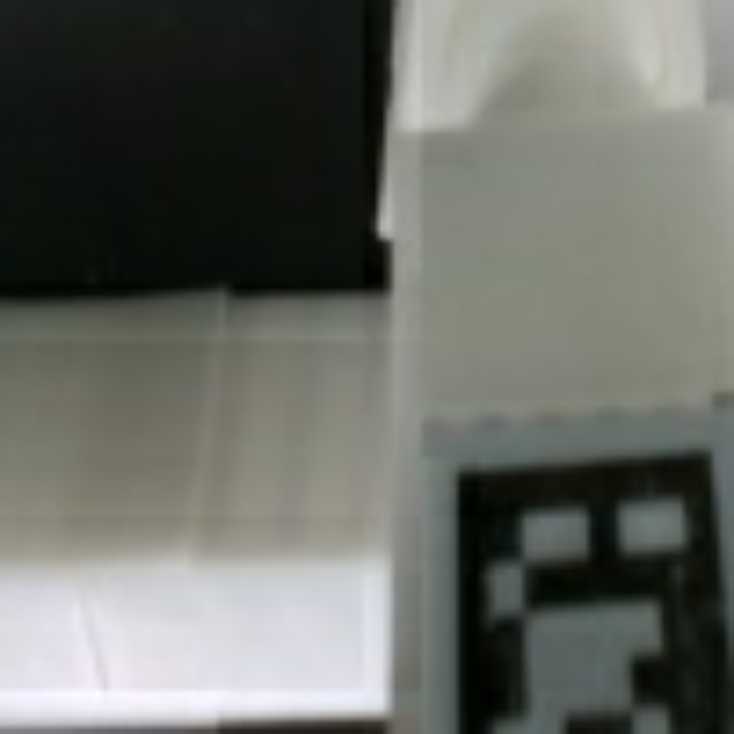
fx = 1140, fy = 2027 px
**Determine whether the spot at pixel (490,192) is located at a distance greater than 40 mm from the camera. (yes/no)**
Yes

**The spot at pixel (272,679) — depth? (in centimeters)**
Looks like 16.7 cm.

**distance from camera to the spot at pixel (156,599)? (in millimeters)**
About 162 mm from the camera.

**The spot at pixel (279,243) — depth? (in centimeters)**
Its depth is about 17.5 cm.

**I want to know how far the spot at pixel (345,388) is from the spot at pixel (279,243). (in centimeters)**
approx 1.7 cm

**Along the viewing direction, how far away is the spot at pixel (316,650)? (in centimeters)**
Roughly 16.4 cm.

